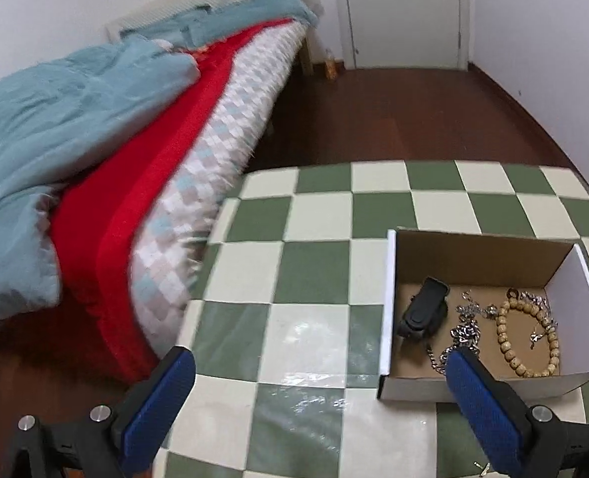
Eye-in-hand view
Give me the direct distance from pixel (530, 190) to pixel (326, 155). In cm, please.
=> 96 cm
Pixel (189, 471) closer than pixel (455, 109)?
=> yep
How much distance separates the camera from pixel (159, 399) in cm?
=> 8 cm
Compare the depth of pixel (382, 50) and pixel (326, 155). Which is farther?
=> pixel (382, 50)
